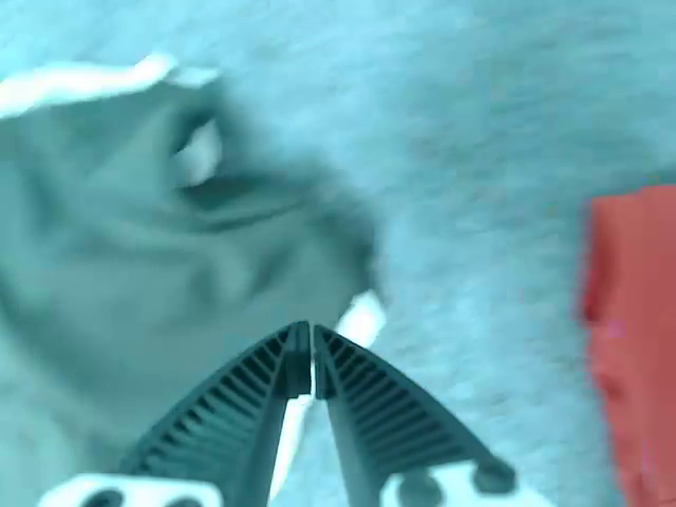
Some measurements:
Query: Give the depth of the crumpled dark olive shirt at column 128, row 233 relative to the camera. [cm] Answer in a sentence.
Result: I'd say 17.6 cm.
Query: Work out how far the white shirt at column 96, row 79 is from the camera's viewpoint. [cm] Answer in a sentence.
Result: It's about 22.4 cm away.
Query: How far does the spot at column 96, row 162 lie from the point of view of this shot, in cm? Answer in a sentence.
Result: I'd estimate 18.0 cm.
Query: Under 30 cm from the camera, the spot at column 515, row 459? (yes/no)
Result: Yes
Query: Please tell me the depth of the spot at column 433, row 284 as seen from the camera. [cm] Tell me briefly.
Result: About 21.4 cm from the camera.
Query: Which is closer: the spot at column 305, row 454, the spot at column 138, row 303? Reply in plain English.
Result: The spot at column 138, row 303, by the look of it.
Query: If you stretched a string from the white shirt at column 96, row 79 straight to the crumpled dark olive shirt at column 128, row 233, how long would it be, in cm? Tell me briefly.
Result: Approximately 9.6 cm.
